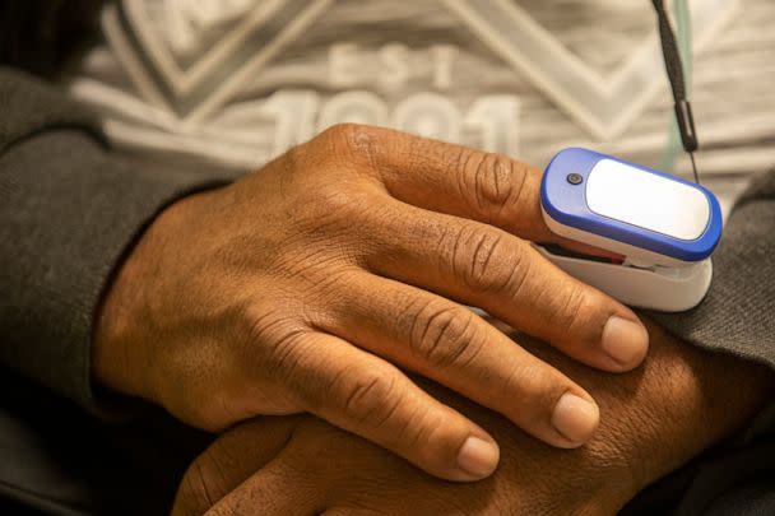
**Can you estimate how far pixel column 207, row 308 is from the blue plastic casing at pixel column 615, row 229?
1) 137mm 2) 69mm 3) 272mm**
1

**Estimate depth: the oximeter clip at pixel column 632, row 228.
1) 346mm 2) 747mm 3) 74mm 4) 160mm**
1

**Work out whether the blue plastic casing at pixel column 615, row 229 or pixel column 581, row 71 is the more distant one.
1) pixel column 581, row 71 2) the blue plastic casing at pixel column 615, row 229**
1

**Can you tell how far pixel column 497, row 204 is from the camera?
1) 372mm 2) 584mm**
1

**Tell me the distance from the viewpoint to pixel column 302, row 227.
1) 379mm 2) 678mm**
1

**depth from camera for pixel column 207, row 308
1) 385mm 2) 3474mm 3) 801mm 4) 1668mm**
1

